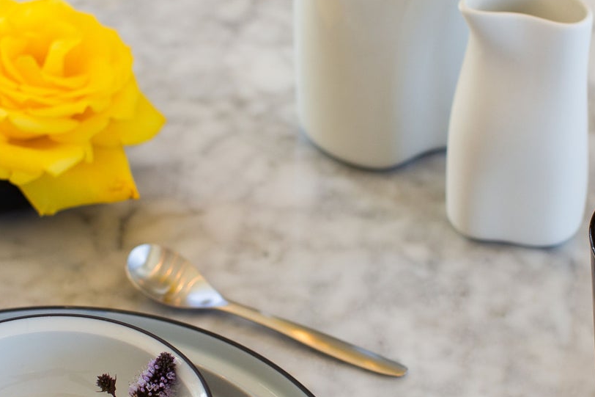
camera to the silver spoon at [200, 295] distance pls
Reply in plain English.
I'd estimate 84.5 centimeters.

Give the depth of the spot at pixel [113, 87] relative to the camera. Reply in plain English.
Somewhere near 86.1 centimeters.

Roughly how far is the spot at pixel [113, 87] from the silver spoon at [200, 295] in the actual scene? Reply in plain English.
About 10.1 centimeters, straight-line.

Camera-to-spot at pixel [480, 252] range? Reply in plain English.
I'd estimate 87.7 centimeters.

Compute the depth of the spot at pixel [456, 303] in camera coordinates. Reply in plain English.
84.7 centimeters or so.

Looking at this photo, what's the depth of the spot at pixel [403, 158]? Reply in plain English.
Roughly 92.8 centimeters.

